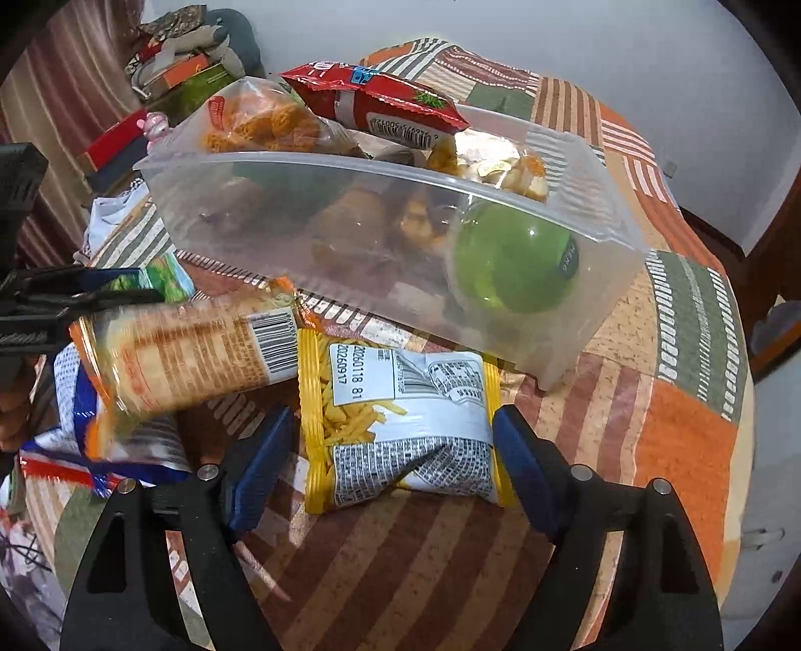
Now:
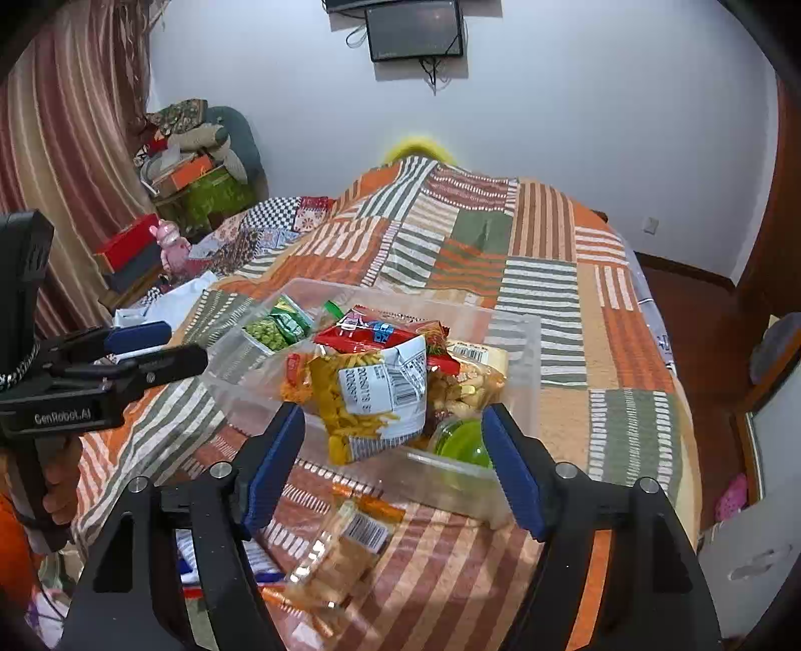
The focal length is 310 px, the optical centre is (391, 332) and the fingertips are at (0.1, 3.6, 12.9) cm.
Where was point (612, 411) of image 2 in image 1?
[668, 271]
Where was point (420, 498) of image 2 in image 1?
[429, 328]
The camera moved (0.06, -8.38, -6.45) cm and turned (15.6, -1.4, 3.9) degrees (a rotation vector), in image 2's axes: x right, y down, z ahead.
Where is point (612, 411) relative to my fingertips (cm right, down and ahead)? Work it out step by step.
In image 1: (668, 271)
Lens distortion: too large to triangulate
Depth by eye: about 21.3 cm
Right of the camera: about 19.2 cm
Down from the camera: about 6.9 cm
Offset = (right, down, depth) - fingertips = (19.2, 6.9, 21.3) - (0.1, 3.6, 12.9) = (19.1, 3.3, 8.4) cm
Between the fingers? no
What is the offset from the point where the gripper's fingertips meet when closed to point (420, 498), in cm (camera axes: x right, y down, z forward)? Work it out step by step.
In image 1: (429, 328)
Lens distortion: too large to triangulate
Depth by eye: about 18.7 cm
Right of the camera: about 2.0 cm
Down from the camera: about 11.2 cm
Offset = (right, down, depth) - fingertips = (2.0, 11.2, 18.7) - (0.1, 3.6, 12.9) = (1.9, 7.6, 5.8) cm
Between the fingers? no
